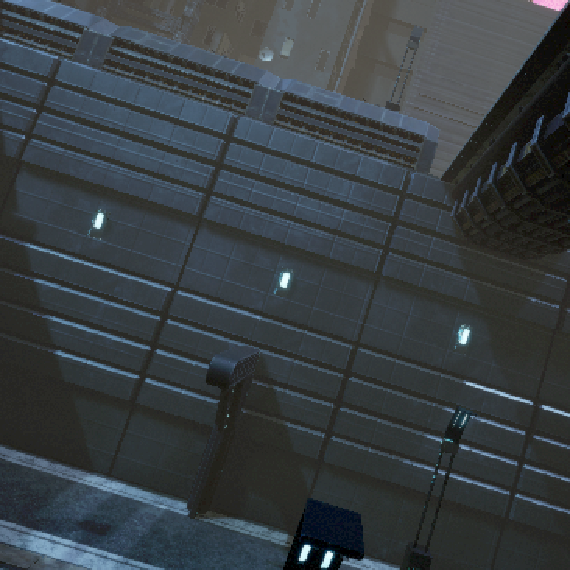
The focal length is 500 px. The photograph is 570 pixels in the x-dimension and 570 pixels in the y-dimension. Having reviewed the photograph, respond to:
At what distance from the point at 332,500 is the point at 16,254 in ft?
40.6

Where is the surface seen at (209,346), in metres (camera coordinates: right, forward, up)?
(-2.17, 16.16, -1.85)

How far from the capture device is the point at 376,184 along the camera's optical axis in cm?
1585

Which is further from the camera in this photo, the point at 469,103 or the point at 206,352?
the point at 469,103

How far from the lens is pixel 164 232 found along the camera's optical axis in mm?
16744

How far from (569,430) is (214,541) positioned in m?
10.9

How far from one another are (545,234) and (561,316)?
4850mm

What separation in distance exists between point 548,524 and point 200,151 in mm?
16009

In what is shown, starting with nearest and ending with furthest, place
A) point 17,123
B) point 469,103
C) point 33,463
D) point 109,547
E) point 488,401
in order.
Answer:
point 109,547, point 488,401, point 33,463, point 17,123, point 469,103

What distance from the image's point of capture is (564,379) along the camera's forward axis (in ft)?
49.0

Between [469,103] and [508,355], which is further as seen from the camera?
[469,103]

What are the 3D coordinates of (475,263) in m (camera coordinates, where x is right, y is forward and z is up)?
(6.21, 15.28, 0.69)

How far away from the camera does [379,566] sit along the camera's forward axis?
15046mm

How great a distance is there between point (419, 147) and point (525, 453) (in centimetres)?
1049

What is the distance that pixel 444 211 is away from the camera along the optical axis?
1553cm

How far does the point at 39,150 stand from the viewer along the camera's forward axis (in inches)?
675

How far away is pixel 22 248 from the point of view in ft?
55.8

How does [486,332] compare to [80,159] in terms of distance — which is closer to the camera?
[486,332]

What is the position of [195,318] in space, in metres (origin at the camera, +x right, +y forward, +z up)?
(-2.62, 16.26, -0.99)

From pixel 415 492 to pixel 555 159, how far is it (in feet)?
37.5

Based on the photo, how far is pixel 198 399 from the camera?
16106mm

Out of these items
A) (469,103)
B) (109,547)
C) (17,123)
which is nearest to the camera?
(109,547)

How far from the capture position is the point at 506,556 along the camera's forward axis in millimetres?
14918
